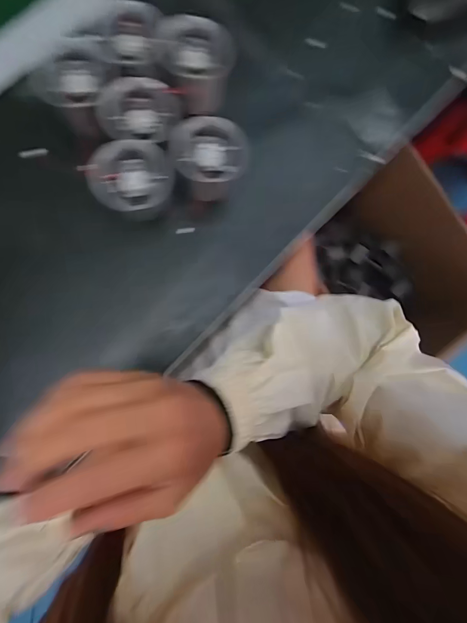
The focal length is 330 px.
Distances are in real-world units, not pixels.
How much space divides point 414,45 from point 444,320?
710 millimetres

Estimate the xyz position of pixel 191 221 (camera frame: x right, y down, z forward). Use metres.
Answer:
(-0.043, -0.091, 0.331)

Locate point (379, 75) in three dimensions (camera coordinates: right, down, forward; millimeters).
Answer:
(166, -268, 370)

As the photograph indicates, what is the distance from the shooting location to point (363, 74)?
36.7 centimetres

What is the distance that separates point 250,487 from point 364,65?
451 millimetres

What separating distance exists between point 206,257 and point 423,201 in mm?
677

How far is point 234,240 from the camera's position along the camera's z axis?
339 mm

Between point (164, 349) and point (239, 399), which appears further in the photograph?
point (164, 349)

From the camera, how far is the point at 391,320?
1.010 ft

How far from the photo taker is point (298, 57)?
35.5cm

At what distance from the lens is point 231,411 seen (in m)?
0.22

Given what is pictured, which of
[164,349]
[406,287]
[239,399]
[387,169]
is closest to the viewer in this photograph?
[239,399]

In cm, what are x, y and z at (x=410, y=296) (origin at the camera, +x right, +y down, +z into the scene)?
(51.3, -4.4, 94.5)

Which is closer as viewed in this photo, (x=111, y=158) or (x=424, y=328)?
(x=111, y=158)

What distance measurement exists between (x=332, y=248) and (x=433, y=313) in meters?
0.33

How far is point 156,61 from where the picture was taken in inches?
10.99

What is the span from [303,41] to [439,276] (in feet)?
2.27

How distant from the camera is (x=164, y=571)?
23.6 centimetres

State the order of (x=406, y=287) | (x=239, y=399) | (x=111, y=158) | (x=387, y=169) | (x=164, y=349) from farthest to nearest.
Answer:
(x=406, y=287) → (x=387, y=169) → (x=164, y=349) → (x=111, y=158) → (x=239, y=399)

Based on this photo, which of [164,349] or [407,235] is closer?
[164,349]

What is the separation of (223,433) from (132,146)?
0.774ft

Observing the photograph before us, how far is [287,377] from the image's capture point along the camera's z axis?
0.25 meters

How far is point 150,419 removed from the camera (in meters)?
0.17
